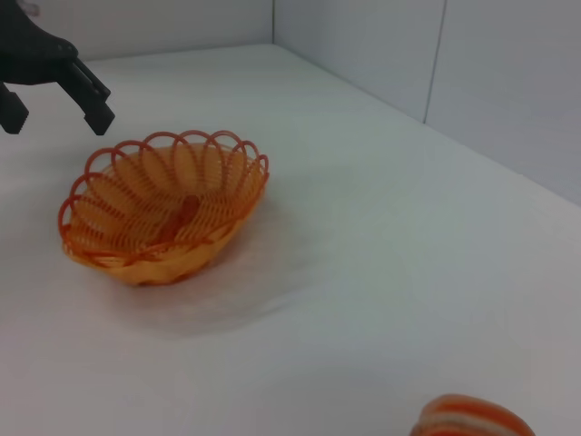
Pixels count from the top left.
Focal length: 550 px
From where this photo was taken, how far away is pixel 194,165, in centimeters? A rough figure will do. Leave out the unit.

47

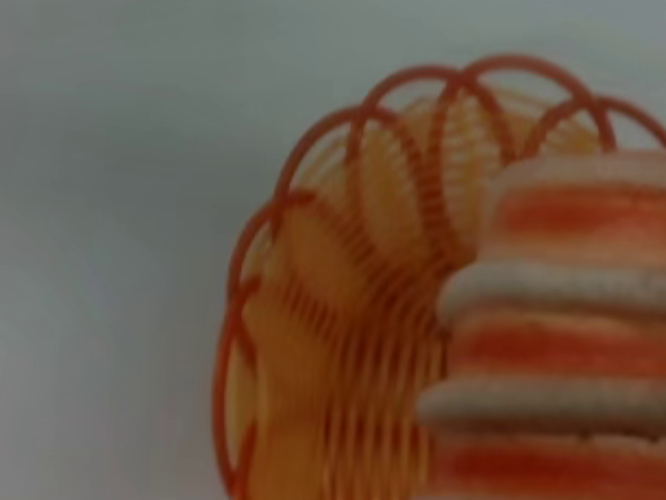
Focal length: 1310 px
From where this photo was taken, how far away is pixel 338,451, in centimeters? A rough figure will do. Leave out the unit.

30

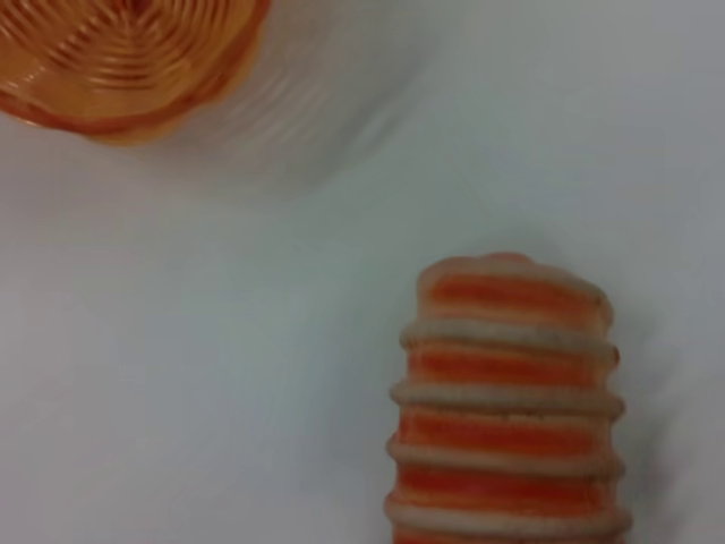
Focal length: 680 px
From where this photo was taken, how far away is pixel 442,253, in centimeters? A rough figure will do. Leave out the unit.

22

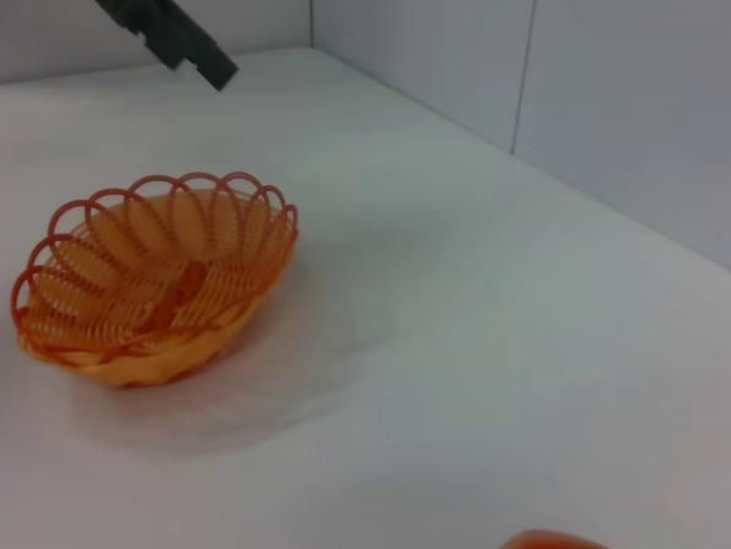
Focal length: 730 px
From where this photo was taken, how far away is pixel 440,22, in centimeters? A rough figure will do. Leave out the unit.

67

